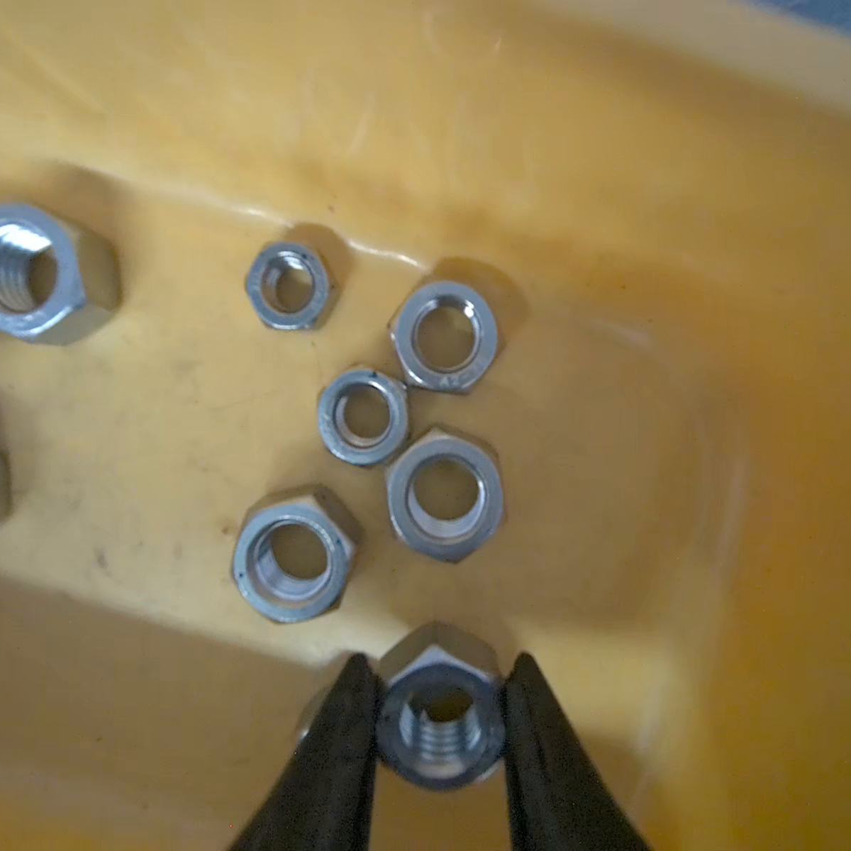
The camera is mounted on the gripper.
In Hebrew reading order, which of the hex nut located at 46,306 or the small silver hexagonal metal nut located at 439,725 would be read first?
The small silver hexagonal metal nut.
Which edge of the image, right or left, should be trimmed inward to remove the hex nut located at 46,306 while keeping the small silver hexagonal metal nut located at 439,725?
Left.
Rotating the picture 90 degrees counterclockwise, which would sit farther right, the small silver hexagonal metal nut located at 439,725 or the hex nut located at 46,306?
The small silver hexagonal metal nut.
